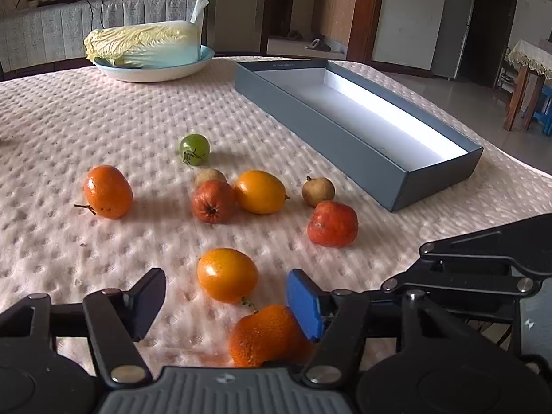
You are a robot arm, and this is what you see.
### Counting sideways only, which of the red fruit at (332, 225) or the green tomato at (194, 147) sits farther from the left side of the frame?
the red fruit

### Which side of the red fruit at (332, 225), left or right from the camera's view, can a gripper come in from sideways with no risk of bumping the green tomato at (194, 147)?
right

